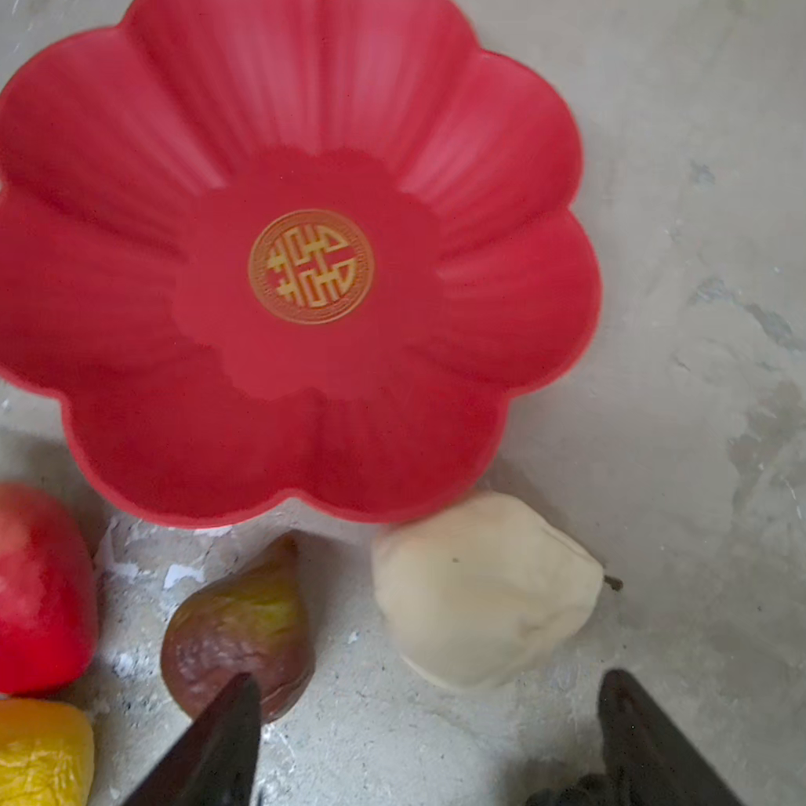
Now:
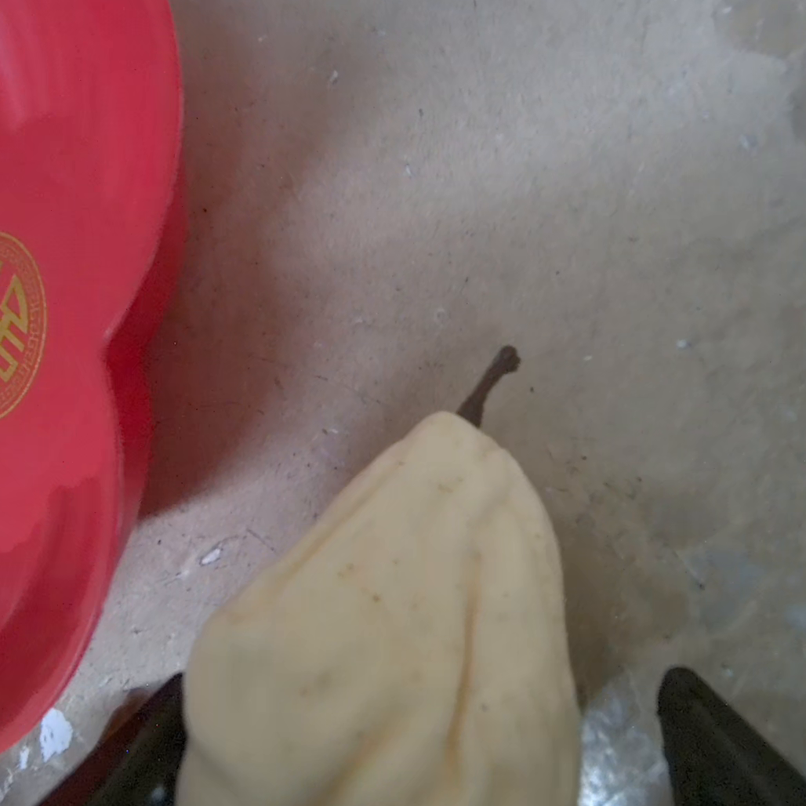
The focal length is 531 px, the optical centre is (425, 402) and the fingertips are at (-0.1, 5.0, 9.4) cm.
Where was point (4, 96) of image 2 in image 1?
[410, 174]
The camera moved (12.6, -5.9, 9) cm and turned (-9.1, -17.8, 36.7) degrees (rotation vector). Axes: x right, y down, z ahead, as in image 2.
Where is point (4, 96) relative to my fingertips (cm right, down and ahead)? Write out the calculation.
In image 1: (410, 174)
Lens distortion: small
Corrected for the turn = (410, 174) rotated by (9.1, 17.8, -36.7) degrees = (398, 80)
Shift in x = 398 - 4 = 394 px
Pixels from centre = 398 - 425 = -27 px
Depth = (focal length × move right - pixels from centre × move ahead) / shift = (531 × 12.6 - (-27) × 9) / 394 = (6690.6 - (-243)) / 394 = 6933.6 / 394 = 17.6 cm
Right of the camera ≈ -14.0 cm
Down from the camera ≈ -9.6 cm
From the fingertips = (right, down, depth) - fingertips = (-14.0, -9.6, 17.6) - (-0.1, 5.0, 9.4) = (-13.9, -14.6, 8.2) cm
Between the fingers? no
